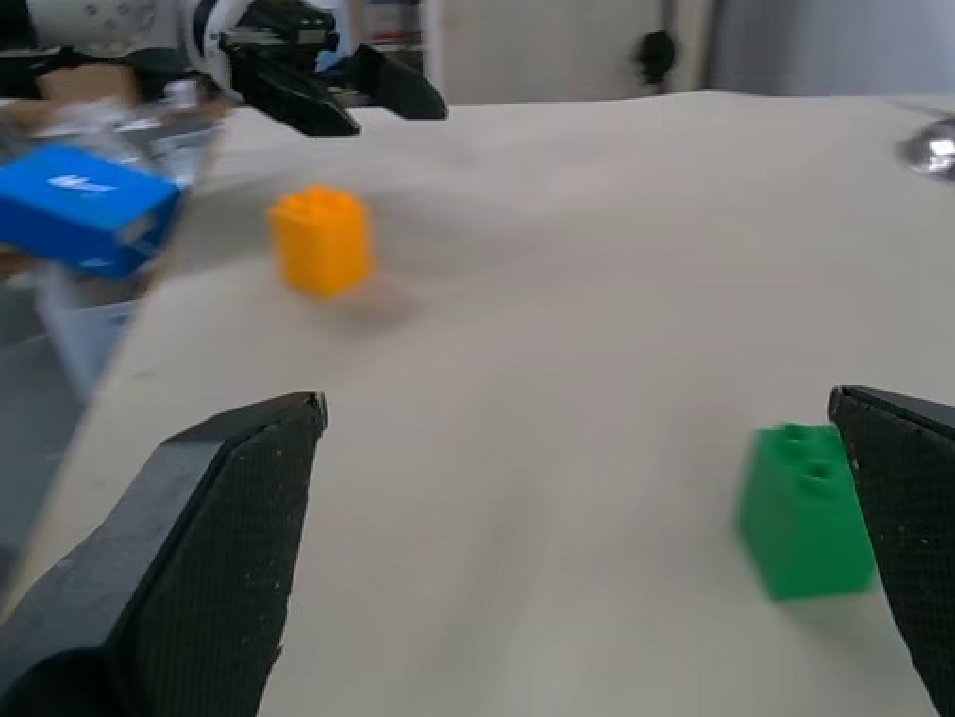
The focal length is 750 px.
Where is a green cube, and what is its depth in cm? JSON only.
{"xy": [804, 534], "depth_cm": 19.5}
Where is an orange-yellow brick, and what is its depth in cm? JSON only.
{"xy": [321, 225], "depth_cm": 32.6}
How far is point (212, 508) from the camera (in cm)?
6.8
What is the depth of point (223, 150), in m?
0.52
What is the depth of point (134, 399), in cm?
28.1
